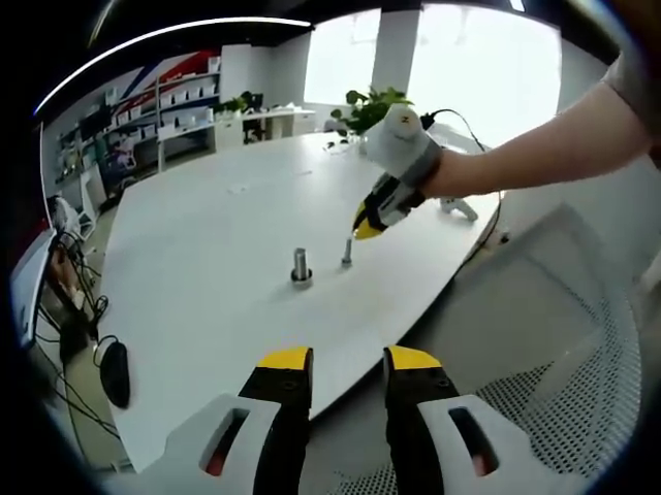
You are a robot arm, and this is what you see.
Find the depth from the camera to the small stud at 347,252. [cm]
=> 38.1
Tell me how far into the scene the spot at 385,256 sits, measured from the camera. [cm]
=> 42.7
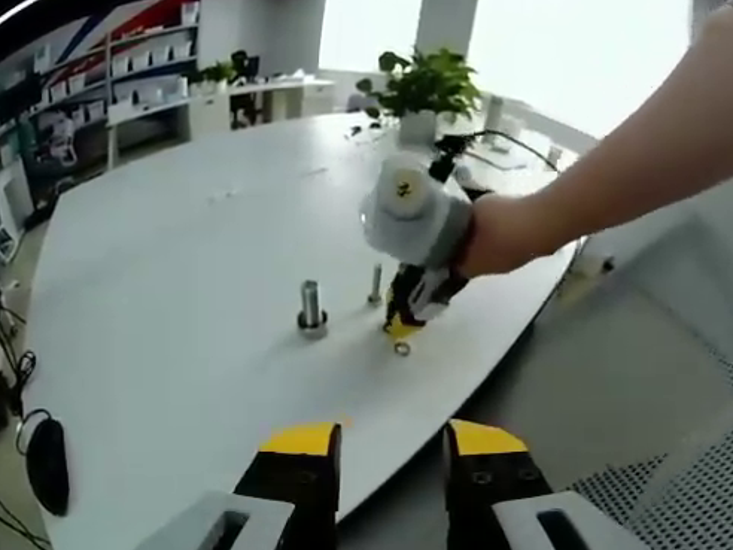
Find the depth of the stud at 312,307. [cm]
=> 32.6
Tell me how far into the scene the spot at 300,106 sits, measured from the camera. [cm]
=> 301.4
